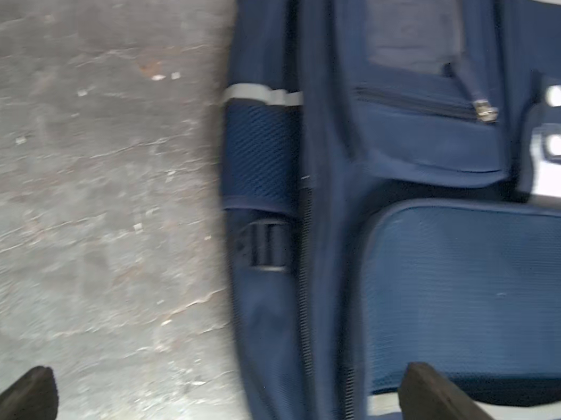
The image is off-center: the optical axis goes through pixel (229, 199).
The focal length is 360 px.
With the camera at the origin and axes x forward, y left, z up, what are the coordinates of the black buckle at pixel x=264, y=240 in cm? (23.8, -2.4, -2.9)
